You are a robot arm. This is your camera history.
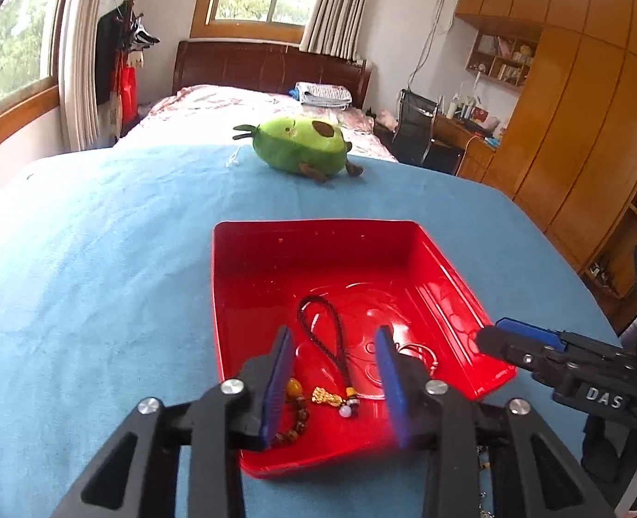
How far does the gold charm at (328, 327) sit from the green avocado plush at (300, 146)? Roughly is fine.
~13 inches
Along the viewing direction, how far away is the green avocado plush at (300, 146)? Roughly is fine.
~19 inches
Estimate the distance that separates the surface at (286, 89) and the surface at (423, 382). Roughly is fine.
~107 inches
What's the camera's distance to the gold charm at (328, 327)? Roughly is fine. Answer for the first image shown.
~11 inches
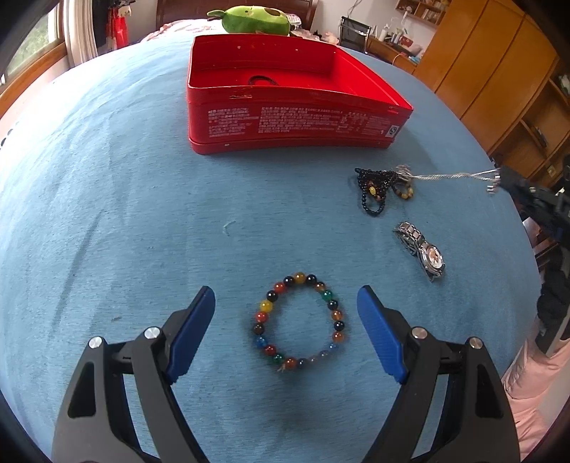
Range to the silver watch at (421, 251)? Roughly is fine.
~7 inches
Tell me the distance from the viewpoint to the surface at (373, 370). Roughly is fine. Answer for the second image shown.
~5 inches
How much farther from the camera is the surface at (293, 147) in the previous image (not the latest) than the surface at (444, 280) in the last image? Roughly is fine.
12 inches
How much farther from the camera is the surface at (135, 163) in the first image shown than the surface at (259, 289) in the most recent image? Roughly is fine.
13 inches
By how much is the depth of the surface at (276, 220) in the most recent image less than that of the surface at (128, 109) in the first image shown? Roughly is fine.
54 inches
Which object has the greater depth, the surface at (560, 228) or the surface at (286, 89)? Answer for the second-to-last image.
the surface at (286, 89)
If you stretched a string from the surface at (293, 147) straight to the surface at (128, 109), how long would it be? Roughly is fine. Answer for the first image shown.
~77 inches
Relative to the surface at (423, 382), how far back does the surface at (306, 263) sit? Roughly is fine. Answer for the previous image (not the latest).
~10 inches
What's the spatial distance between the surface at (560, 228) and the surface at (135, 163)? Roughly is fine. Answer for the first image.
~81 inches
